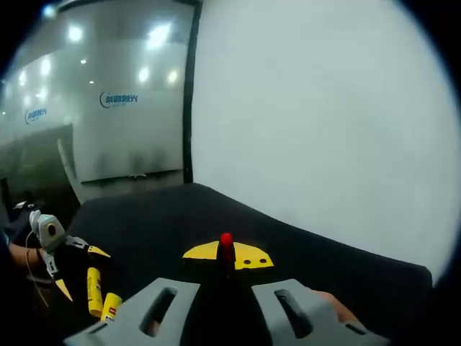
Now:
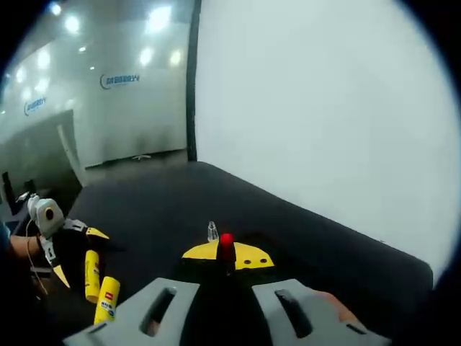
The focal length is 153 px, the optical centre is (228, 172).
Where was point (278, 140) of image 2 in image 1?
[271, 163]
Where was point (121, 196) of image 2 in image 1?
[119, 215]
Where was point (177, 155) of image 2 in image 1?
[173, 176]
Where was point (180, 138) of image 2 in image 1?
[176, 159]
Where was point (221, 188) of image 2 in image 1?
[217, 209]
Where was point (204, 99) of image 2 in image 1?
[199, 121]
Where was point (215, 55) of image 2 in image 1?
[211, 78]
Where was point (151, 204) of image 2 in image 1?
[149, 224]
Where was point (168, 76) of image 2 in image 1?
[165, 98]
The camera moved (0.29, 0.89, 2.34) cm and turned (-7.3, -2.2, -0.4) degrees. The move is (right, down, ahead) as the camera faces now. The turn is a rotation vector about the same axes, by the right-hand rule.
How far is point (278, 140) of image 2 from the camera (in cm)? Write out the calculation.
In image 1: (271, 163)
Lens distortion: small
With the camera's turn undone = (271, 163) rotated by (7.3, 2.2, 0.4) degrees = (278, 143)
Parallax in y = 143 - 140 = 3 px, too small to triangulate
Estimated depth ≈ 44.6 cm
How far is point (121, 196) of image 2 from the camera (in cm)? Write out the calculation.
In image 1: (119, 215)
Lens distortion: too large to triangulate
Estimated depth ≈ 44.5 cm
